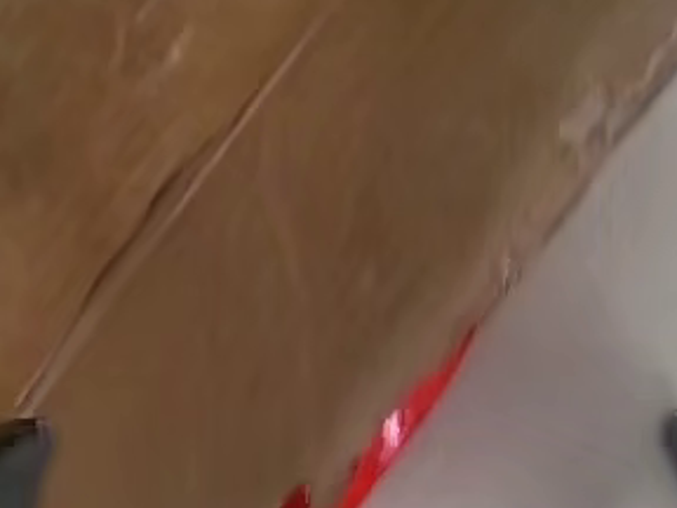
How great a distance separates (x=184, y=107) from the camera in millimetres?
133

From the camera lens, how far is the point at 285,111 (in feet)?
0.43

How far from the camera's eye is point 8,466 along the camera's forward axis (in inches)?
3.27

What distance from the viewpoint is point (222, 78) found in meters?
0.13

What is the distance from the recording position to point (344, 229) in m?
0.11

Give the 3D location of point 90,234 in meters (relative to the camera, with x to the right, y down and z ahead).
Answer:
(-0.035, -0.003, 0.133)

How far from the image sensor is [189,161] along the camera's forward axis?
0.449 feet

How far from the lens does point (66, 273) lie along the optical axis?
13.3cm

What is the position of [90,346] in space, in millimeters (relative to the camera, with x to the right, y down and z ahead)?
(-35, 13, 130)

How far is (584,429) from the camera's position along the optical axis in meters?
0.11

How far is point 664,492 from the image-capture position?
0.332 ft

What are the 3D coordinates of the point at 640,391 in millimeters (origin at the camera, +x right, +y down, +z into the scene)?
(34, 16, 106)
